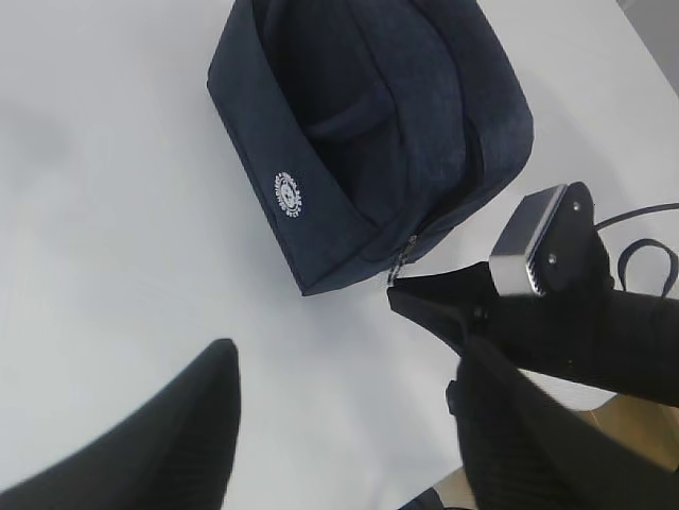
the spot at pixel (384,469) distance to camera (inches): 15.8
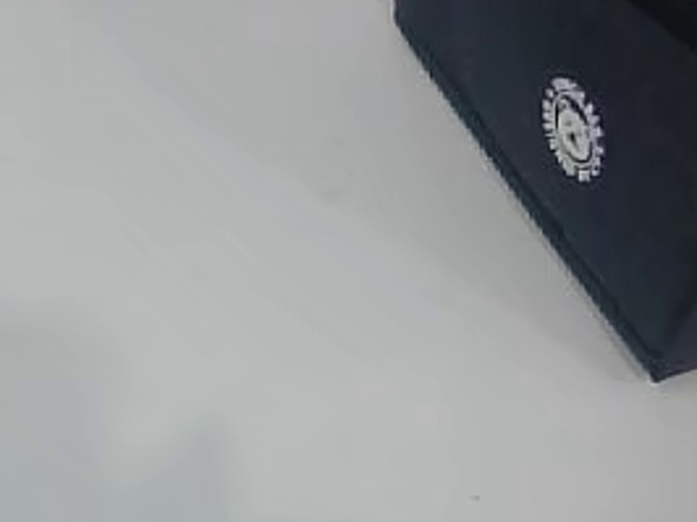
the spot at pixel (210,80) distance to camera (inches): 20.1
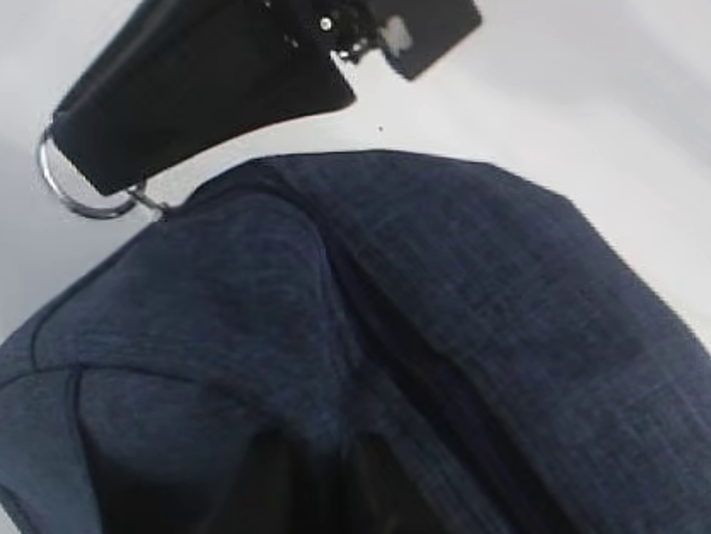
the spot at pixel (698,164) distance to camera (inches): 18.5
